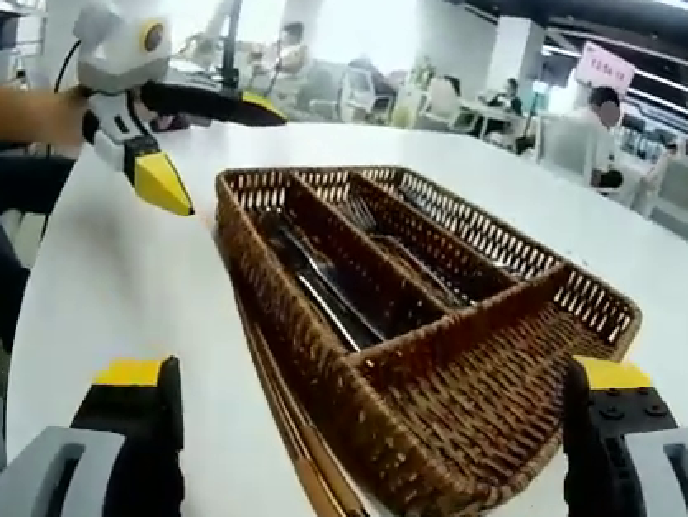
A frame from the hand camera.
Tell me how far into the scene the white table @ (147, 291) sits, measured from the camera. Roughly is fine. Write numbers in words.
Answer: twenty-four centimetres
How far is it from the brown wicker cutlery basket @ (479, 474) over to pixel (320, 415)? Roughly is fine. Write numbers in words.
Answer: nine centimetres
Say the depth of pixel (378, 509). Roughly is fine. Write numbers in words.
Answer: fourteen centimetres
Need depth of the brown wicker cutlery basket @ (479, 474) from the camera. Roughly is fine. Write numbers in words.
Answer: fifteen centimetres
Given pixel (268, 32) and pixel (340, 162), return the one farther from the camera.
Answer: pixel (268, 32)
